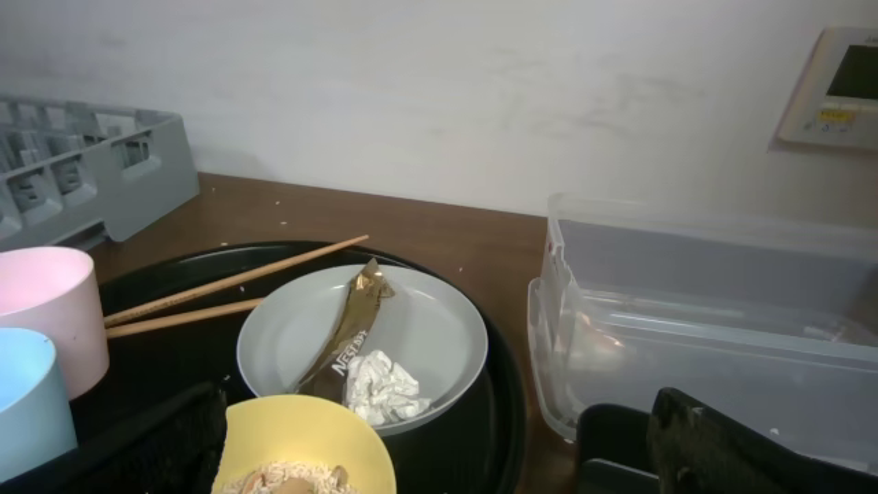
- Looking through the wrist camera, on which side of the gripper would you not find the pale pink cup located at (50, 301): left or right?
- Right.
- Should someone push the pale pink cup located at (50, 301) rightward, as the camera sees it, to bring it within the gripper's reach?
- Yes.
